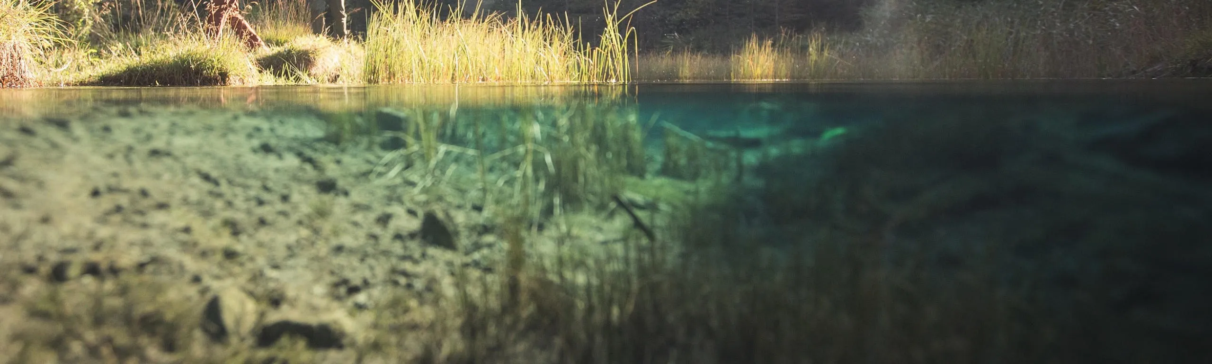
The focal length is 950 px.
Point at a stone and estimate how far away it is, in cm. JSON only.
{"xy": [308, 329], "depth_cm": 124.2}
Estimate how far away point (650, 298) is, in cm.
129.1
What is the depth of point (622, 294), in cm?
129.8
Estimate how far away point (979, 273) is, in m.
1.311
